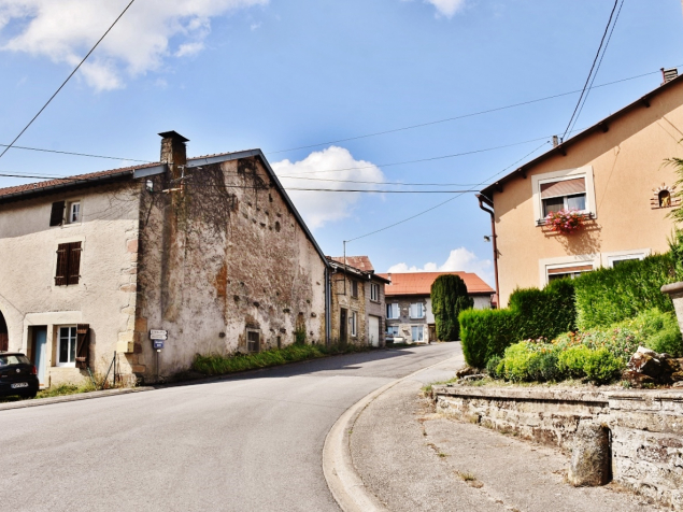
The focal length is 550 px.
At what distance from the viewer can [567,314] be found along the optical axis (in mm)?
10794

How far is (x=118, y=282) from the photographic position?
53.8 ft

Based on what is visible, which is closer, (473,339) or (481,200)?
(473,339)

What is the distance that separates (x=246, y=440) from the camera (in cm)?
793

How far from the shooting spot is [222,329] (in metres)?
19.9

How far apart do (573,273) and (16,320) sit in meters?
17.1

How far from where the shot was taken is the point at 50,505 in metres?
4.96

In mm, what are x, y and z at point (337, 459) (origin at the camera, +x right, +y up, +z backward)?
(-56, -2595, -7031)

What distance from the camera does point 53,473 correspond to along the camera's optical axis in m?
5.99

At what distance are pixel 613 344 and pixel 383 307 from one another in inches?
1204

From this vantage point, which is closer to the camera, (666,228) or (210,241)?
(666,228)

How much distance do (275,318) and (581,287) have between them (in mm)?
15513

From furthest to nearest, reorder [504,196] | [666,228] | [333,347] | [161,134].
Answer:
[333,347] > [161,134] > [504,196] > [666,228]

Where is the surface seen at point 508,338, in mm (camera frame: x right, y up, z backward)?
(3238, -1599, -10790)

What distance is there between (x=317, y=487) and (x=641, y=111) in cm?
1256

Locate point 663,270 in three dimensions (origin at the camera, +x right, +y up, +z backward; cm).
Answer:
(522, -24, -905)

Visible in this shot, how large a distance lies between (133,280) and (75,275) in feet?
7.91

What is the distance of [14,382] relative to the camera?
1464 cm

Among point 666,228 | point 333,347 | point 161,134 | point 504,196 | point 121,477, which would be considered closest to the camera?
point 121,477

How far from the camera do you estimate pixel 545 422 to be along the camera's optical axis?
721 centimetres

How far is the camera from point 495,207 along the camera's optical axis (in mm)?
15896

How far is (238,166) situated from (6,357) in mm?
10978

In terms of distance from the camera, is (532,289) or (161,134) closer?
(532,289)
